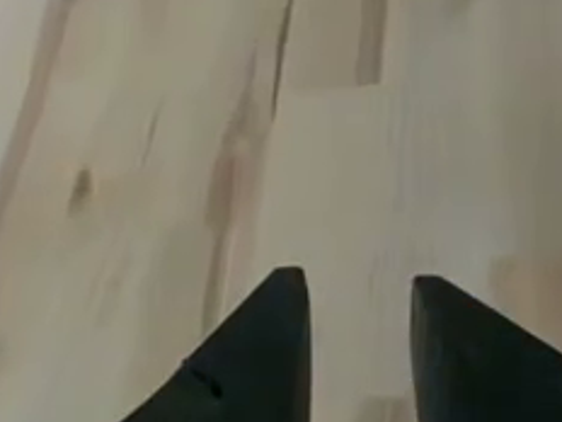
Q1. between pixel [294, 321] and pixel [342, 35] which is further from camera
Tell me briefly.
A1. Between pixel [342, 35] and pixel [294, 321], the one that lies farther from the camera is pixel [342, 35].

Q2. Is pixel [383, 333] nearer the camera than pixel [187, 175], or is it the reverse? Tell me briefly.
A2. Between pixel [383, 333] and pixel [187, 175], the one more in the foreground is pixel [383, 333].

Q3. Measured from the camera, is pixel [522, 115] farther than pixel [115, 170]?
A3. Nope

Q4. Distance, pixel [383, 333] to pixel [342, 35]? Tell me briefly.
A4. The actual distance between pixel [383, 333] and pixel [342, 35] is close to 13.7 cm.

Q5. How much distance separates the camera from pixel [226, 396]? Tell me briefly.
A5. The camera is separated from pixel [226, 396] by 7.1 cm.

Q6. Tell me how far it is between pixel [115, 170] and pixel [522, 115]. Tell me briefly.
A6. The real-world distance between pixel [115, 170] and pixel [522, 115] is approximately 16.9 cm.

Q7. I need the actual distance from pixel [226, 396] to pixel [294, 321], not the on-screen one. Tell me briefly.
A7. The estimated distance from pixel [294, 321] to pixel [226, 396] is 2.0 cm.

